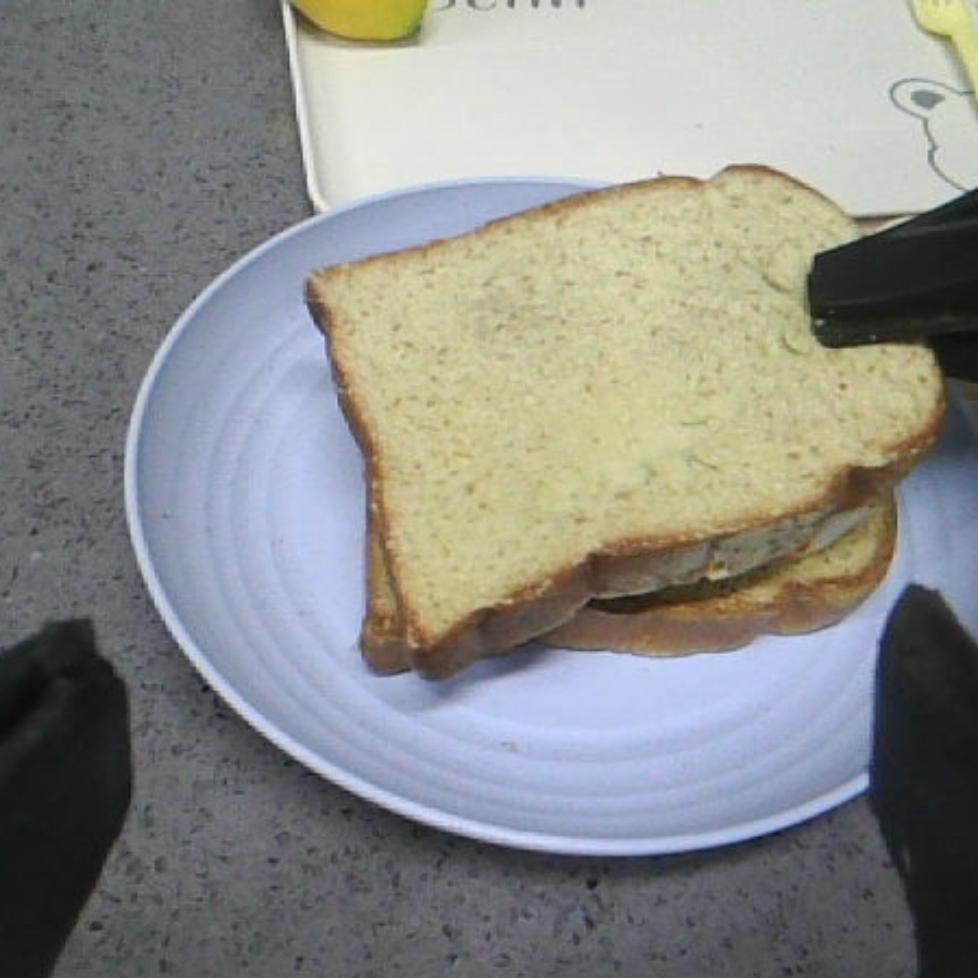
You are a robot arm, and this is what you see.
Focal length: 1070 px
The bread located at (593, 397) measures 11.2 centimeters across.
Going straight from the bread located at (593, 397) to the plate located at (543, 750) covers 8.3 centimeters.
